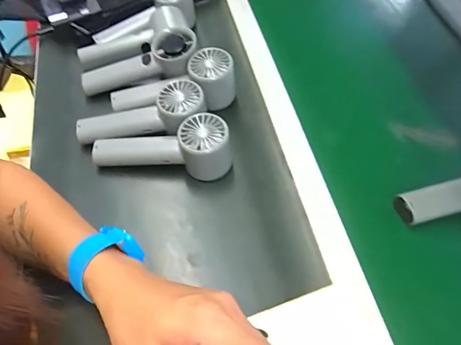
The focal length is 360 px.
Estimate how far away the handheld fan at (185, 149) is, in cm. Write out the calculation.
Opposite edges: (92, 147), (231, 147)
Physical size ≈ 16.0 cm
Apparent size = 231 - 92 = 139 px
Distance = focal length * physical size / apparent size = 360 * 16.0 / 139 = 41.4 cm
